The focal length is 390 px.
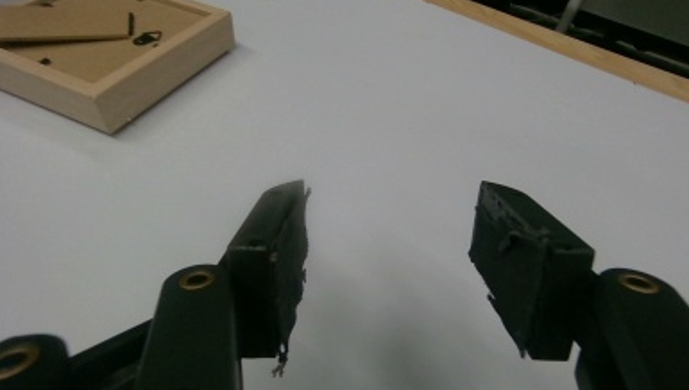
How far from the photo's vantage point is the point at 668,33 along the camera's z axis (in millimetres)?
1260

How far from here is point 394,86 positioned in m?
0.28

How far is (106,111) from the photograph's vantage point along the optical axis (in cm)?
21.3

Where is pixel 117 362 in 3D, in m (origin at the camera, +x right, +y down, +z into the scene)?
(-0.037, 0.027, 0.064)

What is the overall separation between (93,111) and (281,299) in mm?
195

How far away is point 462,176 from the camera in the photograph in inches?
8.96

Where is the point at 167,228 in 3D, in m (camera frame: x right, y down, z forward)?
(-0.084, 0.016, 0.186)

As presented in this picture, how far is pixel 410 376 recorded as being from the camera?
150 mm

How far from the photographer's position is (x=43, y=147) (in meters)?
0.21

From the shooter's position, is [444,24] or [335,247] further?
[444,24]

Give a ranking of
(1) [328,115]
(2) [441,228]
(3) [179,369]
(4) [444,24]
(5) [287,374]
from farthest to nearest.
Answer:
(4) [444,24]
(1) [328,115]
(2) [441,228]
(5) [287,374]
(3) [179,369]

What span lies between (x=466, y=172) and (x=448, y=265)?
6.9 centimetres

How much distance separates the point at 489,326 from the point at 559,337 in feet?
0.33

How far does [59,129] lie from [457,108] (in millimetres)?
249

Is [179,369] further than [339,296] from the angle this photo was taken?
No

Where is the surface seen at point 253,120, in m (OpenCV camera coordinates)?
(-0.057, -0.047, 0.245)

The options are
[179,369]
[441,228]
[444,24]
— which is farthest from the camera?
[444,24]

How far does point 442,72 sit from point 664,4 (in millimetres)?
1423

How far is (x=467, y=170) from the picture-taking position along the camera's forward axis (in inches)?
9.10

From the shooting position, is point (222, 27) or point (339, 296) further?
point (222, 27)

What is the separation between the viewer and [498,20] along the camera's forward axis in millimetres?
426

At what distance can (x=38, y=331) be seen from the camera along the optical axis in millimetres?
150

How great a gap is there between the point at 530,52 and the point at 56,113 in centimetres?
36.1
